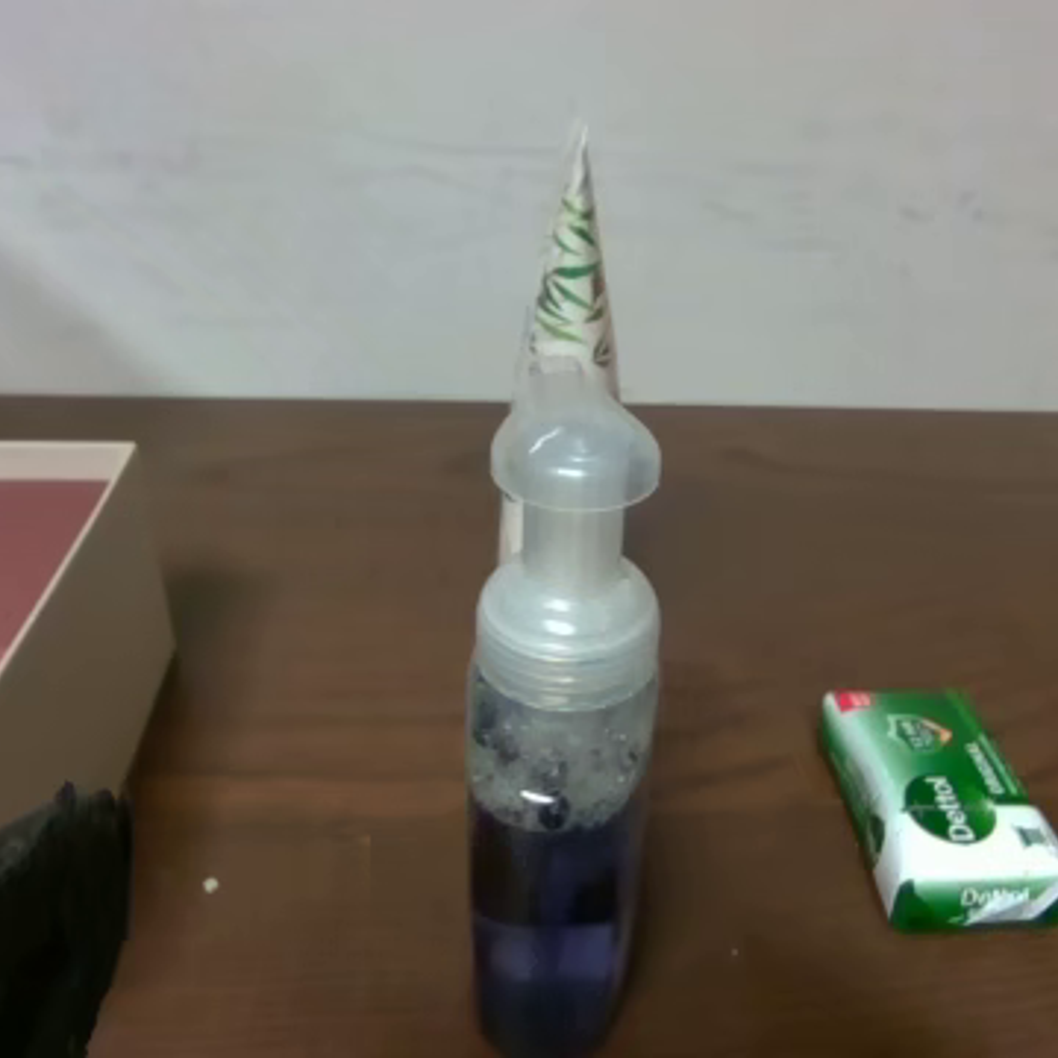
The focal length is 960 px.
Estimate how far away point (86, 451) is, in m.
0.325
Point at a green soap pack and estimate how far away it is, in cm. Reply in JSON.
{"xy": [962, 847], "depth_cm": 28.3}
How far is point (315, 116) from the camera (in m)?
0.515
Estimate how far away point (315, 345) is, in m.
0.585
